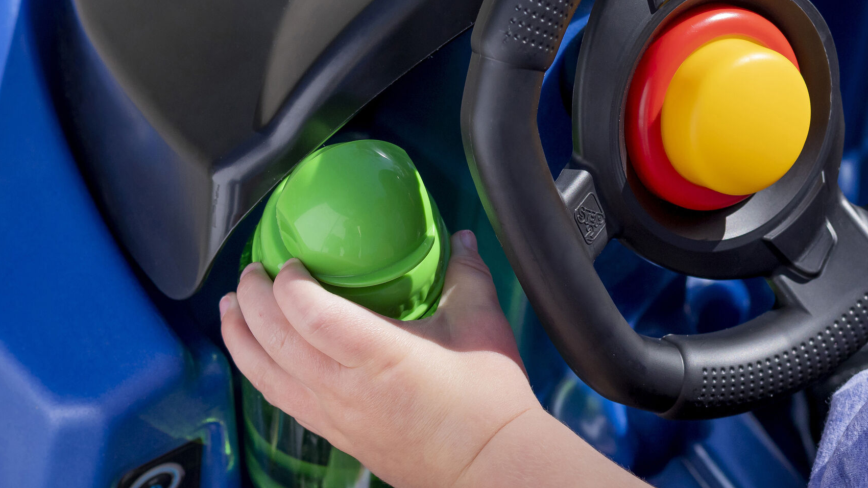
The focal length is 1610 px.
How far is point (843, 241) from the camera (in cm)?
58.3
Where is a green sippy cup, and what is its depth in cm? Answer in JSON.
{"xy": [369, 269], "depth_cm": 56.1}
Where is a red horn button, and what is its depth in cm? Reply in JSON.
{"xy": [655, 94], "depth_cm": 54.1}
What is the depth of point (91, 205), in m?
0.631
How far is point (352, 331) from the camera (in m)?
0.550
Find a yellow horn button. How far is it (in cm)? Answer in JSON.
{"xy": [735, 116], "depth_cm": 52.6}
